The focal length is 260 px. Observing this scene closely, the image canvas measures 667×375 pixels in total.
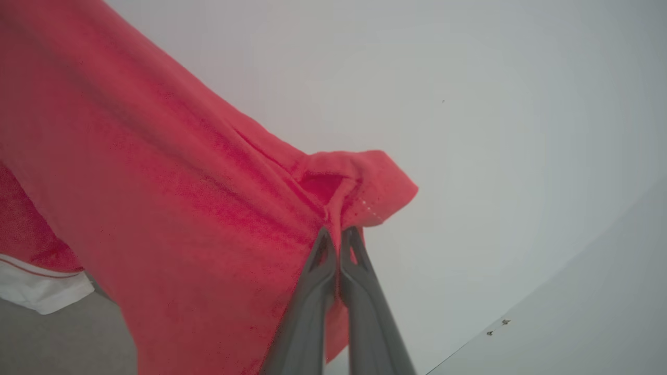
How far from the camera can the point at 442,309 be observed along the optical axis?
41.9 cm

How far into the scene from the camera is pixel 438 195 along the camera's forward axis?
0.460m

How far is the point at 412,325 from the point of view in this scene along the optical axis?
412 millimetres

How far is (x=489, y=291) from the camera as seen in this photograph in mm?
459

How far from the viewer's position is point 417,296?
0.400 metres

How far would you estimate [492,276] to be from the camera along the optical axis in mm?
460
